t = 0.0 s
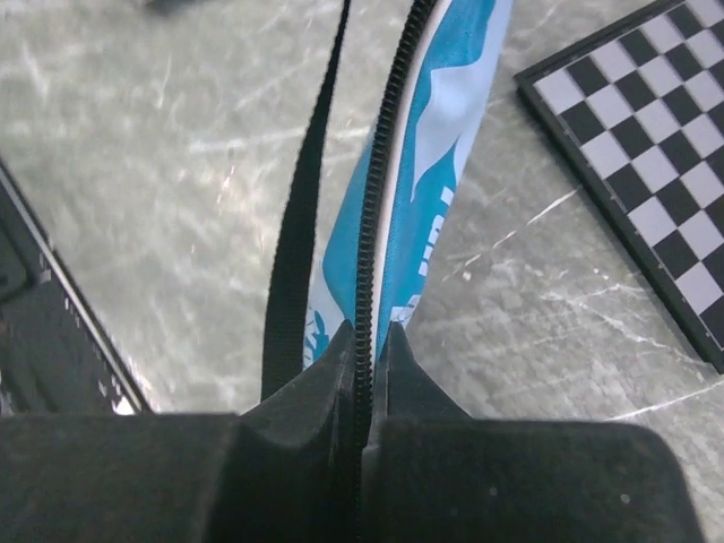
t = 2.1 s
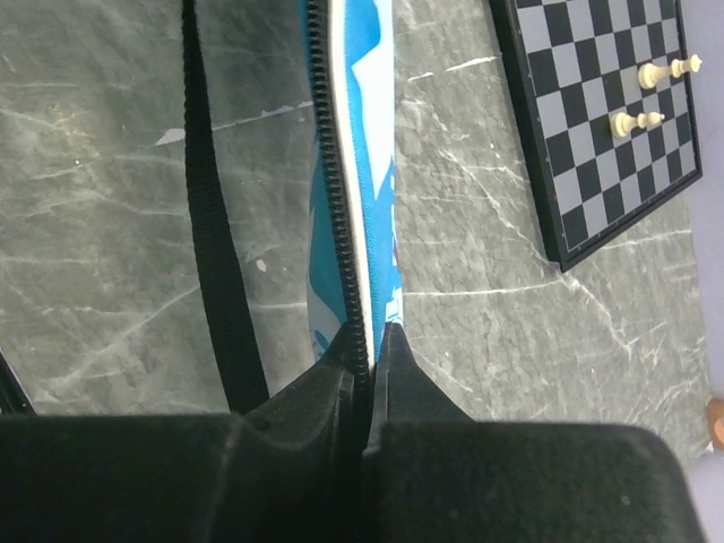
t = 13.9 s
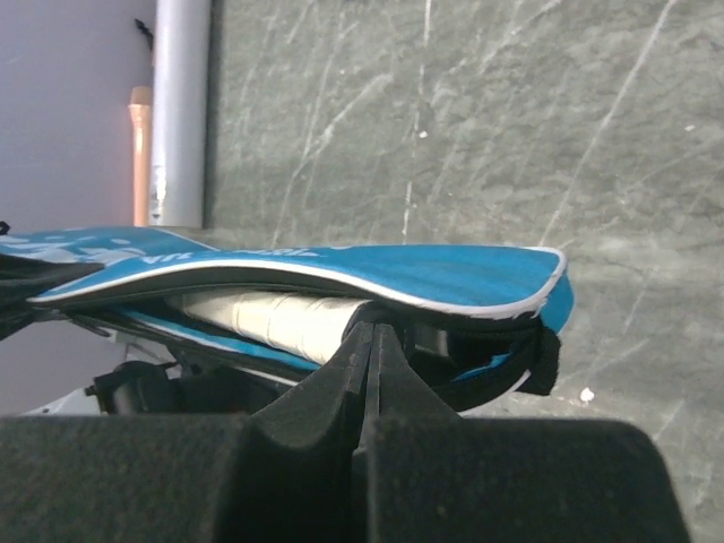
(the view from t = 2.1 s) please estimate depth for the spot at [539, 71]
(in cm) About 41.2 cm.
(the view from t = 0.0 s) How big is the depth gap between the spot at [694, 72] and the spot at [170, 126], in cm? About 6.1 cm.
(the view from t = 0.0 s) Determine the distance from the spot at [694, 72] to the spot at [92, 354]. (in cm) About 58.7 cm.
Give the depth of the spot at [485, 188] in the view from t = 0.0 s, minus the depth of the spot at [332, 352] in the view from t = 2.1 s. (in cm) 31.4 cm.
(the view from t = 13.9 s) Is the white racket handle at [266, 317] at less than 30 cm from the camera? Yes.
